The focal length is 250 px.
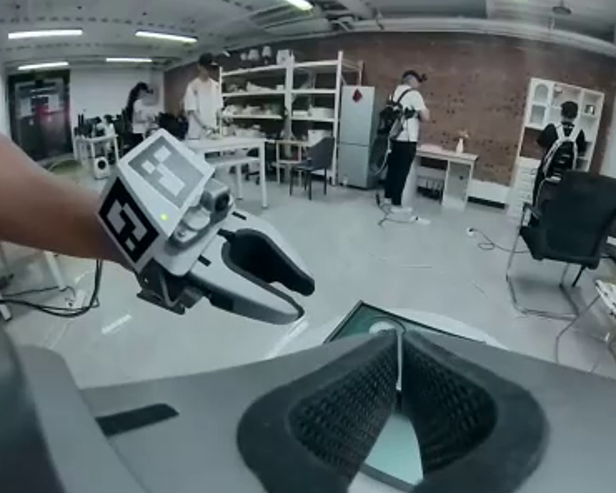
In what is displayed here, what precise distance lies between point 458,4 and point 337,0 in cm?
170.2

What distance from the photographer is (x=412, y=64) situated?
293.7cm

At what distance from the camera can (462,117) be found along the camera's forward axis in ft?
9.260

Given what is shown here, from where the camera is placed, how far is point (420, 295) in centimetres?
156.4

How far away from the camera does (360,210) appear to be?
2.982m

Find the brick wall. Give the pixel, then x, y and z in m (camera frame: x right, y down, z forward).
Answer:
[452,94], at (1.943, -2.207, 2.769)

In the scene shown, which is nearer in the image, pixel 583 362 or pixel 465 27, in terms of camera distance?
pixel 583 362

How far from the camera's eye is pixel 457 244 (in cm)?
211.8

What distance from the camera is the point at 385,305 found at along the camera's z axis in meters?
1.535

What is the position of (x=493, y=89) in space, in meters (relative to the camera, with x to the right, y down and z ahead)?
(2.419, -2.183, 2.369)

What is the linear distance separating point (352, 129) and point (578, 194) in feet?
10.219

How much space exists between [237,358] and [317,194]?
8.731ft

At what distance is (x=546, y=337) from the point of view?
1.027 m

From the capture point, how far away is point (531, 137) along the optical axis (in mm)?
2229

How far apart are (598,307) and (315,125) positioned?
4.390m

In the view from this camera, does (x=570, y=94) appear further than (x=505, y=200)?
No

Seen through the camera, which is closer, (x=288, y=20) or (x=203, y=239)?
(x=203, y=239)

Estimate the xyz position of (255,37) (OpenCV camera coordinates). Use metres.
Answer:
(-1.399, -4.134, 4.351)
